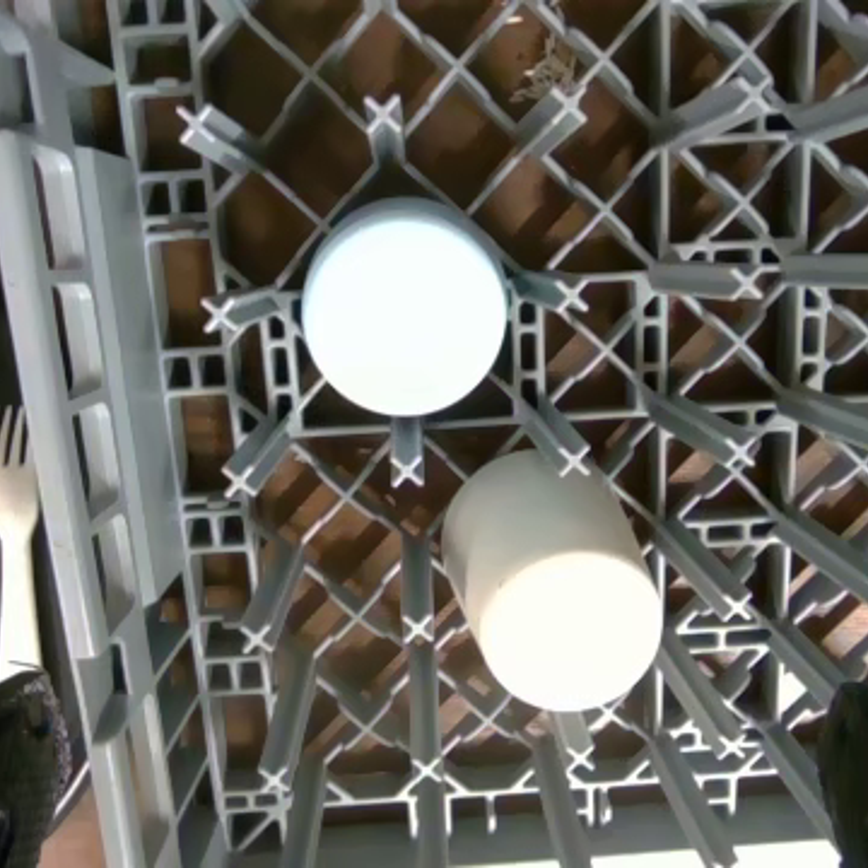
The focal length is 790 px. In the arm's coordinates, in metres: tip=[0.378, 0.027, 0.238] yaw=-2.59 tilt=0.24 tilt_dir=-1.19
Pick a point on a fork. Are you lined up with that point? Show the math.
Fork: pixel (8, 473)
Going straight down, the gripper lands at: (415, 445)
Gap right in the picture ~ -0.168 m
Gap up in the picture ~ -0.027 m
Picture right, in the arm's axes = (cos(yaw), sin(yaw)) = (cos(-2.59), sin(-2.59)) = (-0.852, -0.524)
Picture up, in the arm's axes = (-sin(yaw), cos(yaw)) = (0.524, -0.852)
Move = gap right * picture right + gap up * picture up = -0.168 * (-0.852, -0.524) + (-0.027) * (0.524, -0.852) = (0.129, 0.111) m
Goal = tip + move = (0.378, 0.027) + (0.129, 0.111) = (0.507, 0.138) m
Distance to move = sqrt(0.129**2 + 0.111**2) = 0.170 m
Lined up (within 0.02 m)? 0.170 >= 0.02, so no
